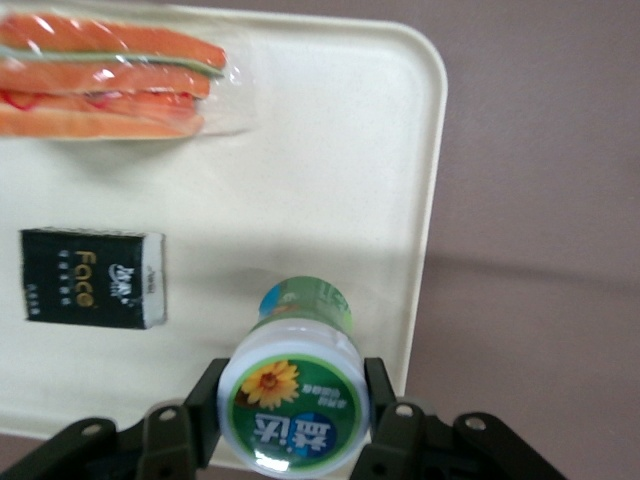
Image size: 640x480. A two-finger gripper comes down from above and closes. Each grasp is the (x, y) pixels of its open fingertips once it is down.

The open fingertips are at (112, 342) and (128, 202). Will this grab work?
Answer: Yes

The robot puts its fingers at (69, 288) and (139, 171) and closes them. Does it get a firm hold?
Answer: No

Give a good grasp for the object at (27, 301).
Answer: [[102, 212], [106, 331]]

